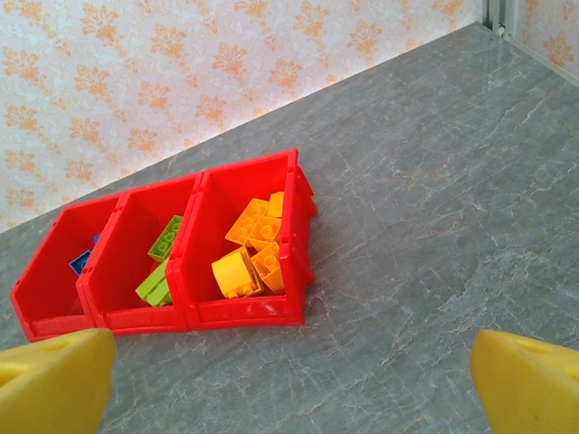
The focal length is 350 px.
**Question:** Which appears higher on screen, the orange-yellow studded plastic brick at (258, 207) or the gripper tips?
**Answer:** The orange-yellow studded plastic brick at (258, 207).

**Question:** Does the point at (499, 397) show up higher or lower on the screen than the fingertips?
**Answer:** Lower.

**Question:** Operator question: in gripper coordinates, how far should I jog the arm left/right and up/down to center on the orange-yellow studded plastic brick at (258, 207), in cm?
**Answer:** Left: 4.3 cm, down: 10.7 cm.

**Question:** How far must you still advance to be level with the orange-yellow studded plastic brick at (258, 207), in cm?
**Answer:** 31.8 cm.

